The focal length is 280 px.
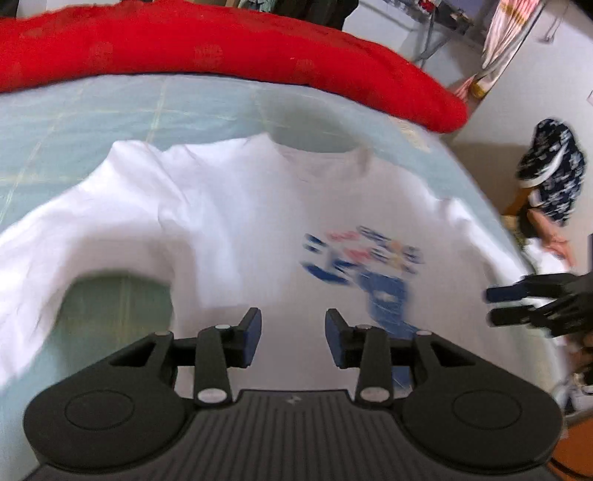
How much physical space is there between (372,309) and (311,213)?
116 millimetres

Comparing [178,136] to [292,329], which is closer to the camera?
[292,329]

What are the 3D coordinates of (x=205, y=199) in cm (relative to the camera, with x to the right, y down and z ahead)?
(-8.2, -4.7, 24.6)

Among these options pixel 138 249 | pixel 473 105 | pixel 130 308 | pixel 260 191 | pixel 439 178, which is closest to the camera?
pixel 130 308

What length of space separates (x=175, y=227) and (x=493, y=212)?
70.6 centimetres

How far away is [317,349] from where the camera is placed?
19.6cm

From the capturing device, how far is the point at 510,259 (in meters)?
0.44

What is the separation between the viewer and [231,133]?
33.0cm

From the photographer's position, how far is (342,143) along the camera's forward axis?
0.41 metres

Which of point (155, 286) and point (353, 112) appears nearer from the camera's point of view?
point (155, 286)

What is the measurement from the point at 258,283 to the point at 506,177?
5.576ft

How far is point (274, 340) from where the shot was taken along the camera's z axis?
0.19 meters

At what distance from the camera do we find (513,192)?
3.910ft

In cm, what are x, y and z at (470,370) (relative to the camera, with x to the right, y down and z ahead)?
(5.1, 3.4, 6.1)

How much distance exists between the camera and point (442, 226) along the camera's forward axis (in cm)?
38.4

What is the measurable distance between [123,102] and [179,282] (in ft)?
1.02

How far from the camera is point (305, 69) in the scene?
45.8cm
